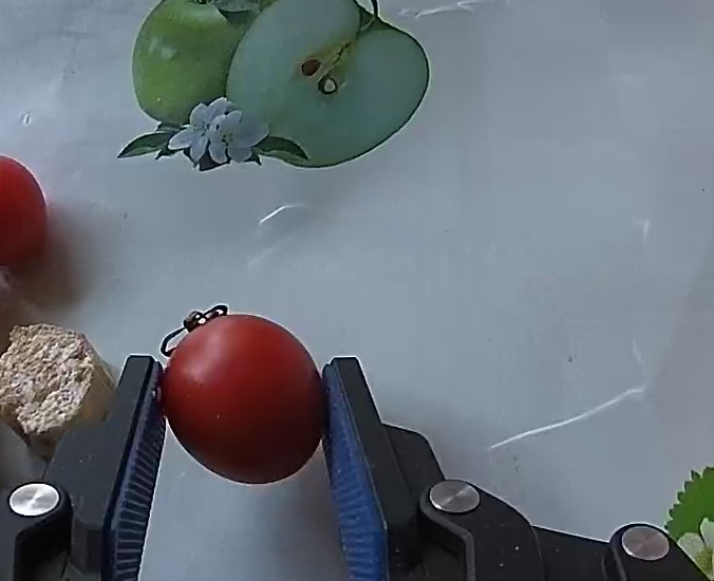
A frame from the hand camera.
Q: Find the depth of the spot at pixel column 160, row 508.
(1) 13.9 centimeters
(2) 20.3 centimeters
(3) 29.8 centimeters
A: (1)
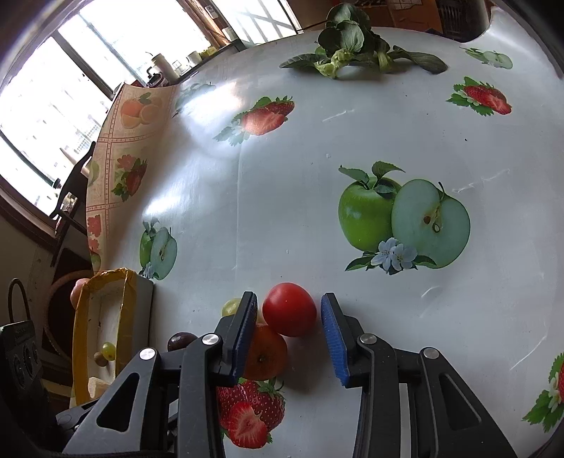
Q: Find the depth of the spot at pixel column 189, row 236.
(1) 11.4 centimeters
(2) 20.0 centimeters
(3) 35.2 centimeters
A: (2)
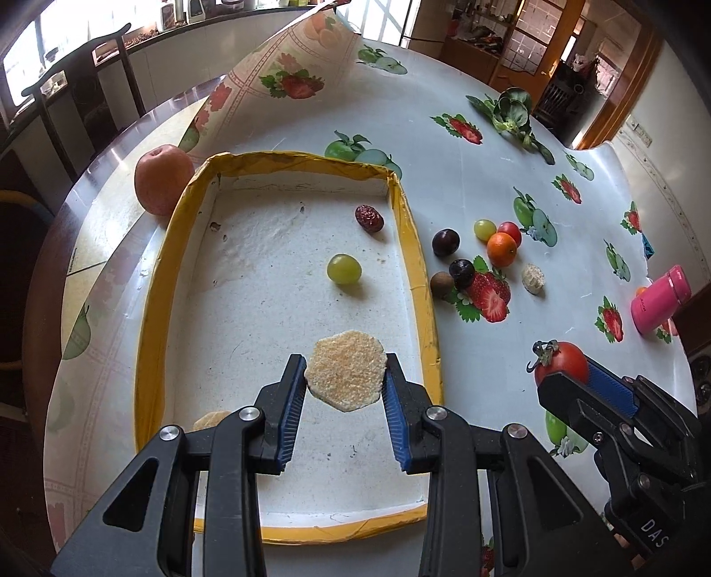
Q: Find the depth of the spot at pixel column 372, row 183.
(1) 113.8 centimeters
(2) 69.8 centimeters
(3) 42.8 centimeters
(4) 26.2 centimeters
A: (4)
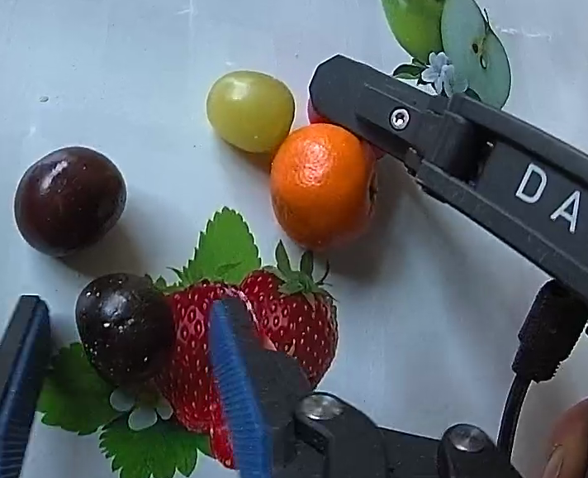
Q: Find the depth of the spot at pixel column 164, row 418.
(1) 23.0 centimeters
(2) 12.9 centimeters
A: (2)
